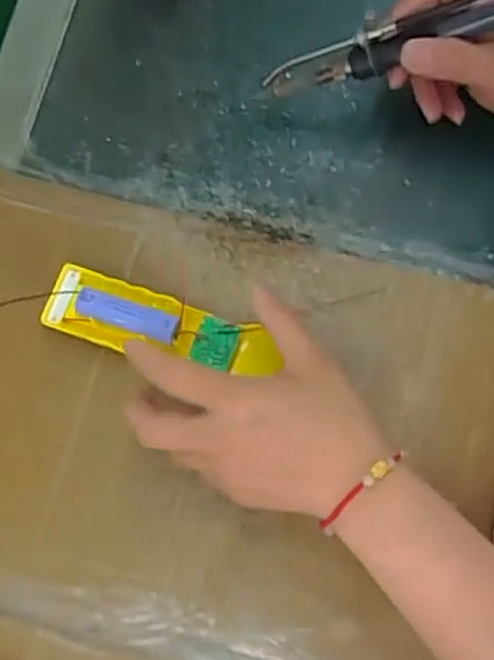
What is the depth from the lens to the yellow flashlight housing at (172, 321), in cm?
39.1
